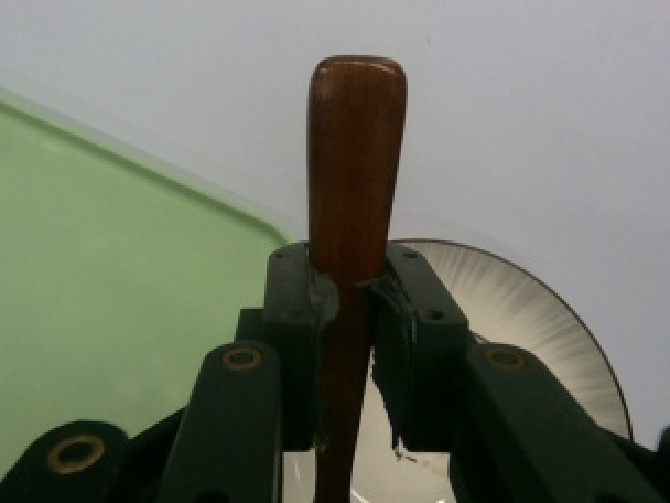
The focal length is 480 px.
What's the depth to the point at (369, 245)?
It's 3.6 inches away.
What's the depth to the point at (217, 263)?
It's 10.4 inches away.
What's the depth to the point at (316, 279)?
It's 3.7 inches away.
